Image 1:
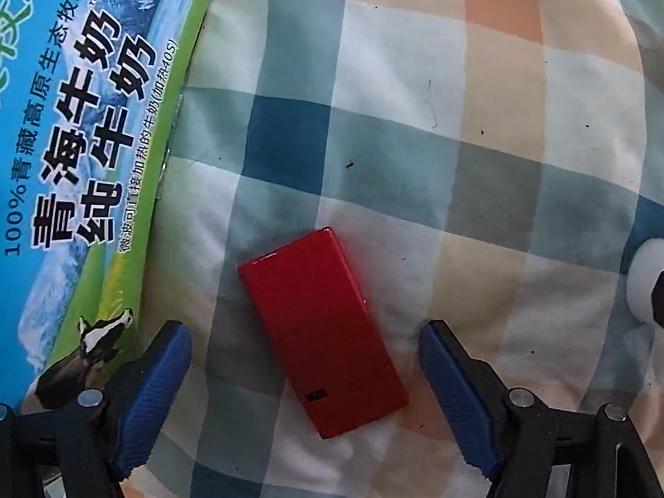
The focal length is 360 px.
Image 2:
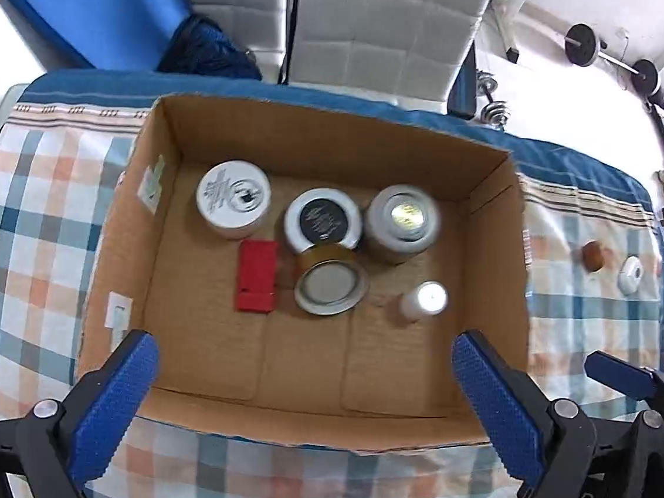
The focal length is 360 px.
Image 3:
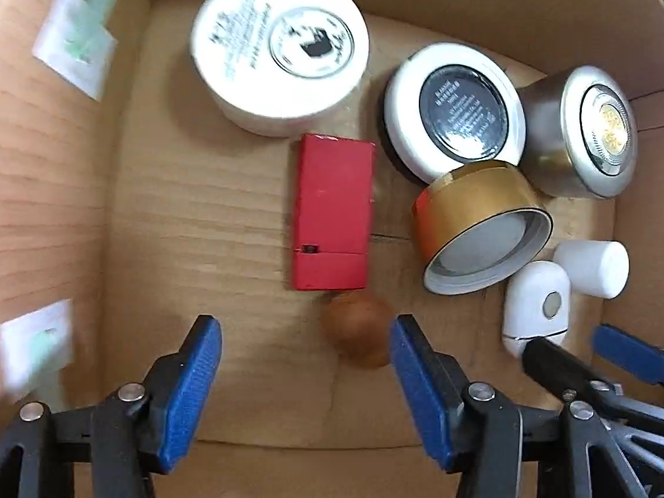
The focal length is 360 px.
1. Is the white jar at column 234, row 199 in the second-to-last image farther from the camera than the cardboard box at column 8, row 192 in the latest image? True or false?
true
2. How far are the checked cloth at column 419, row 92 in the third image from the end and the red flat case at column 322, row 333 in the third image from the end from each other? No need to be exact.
approx. 3 inches
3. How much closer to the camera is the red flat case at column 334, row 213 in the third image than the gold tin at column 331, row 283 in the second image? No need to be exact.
7 inches
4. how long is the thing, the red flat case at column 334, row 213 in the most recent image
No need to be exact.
approx. 3 inches
